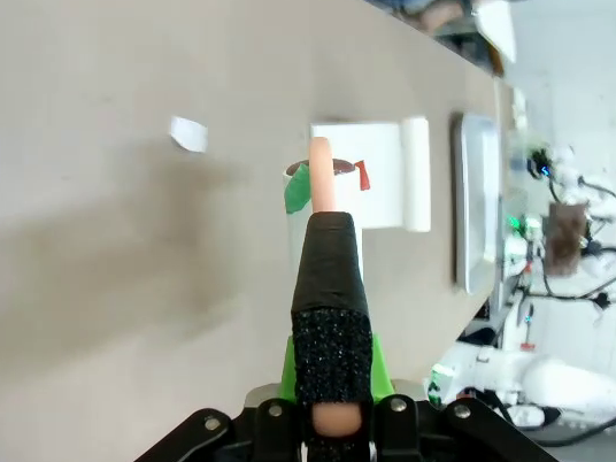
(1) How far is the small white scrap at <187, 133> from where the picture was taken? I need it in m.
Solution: 0.282 metres
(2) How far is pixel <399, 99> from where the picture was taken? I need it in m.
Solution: 0.548 metres
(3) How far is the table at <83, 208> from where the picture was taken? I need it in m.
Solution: 0.225 metres
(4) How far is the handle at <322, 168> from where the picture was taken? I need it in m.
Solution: 0.191 metres
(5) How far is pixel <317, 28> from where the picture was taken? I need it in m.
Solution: 0.392 metres
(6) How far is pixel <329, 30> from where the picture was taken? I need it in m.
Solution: 0.408 metres
